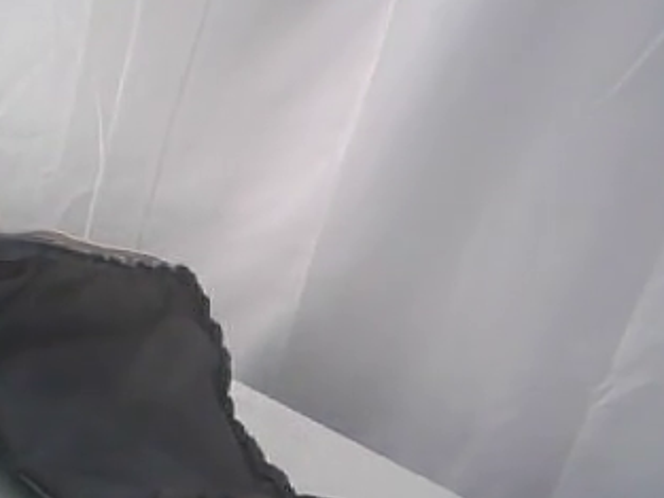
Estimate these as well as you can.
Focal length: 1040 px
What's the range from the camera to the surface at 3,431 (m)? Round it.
Approx. 0.49 meters.
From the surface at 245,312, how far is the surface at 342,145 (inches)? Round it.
Approx. 7 inches.
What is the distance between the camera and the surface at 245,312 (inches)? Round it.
Approx. 35 inches.
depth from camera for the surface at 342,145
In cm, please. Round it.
Approx. 83 centimeters.
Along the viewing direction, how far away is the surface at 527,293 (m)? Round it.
Approx. 0.80 meters.
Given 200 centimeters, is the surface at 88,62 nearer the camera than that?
Yes.
